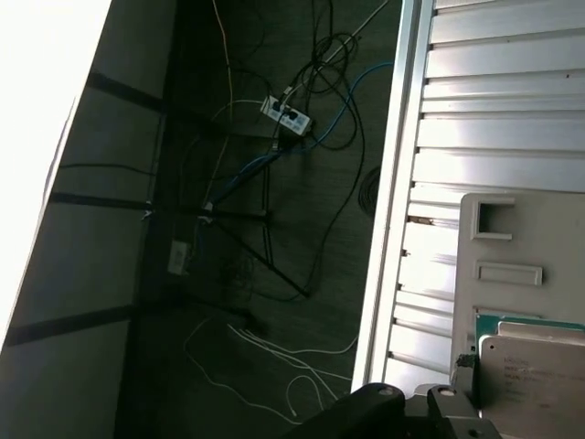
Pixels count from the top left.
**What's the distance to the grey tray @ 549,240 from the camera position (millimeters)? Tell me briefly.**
Approximately 294 mm.

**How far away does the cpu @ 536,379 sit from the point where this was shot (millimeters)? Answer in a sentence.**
It's about 114 mm away.

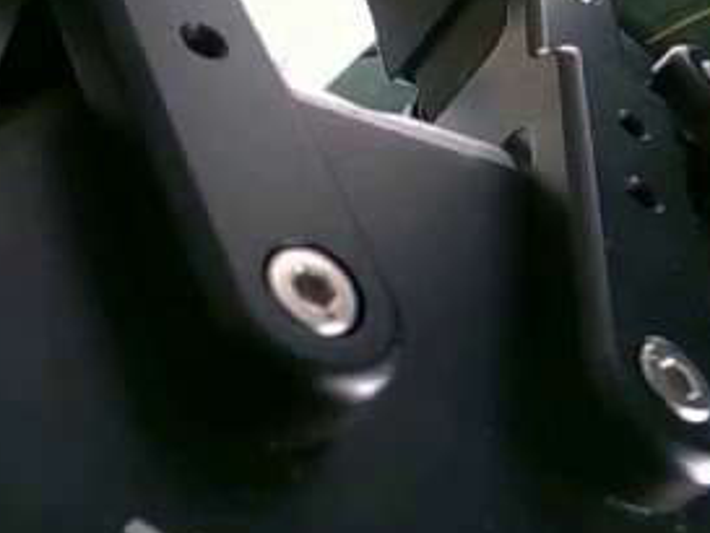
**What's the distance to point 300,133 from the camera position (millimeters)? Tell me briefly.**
Approximately 81 mm.

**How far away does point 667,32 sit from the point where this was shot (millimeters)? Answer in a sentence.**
It's about 1474 mm away.

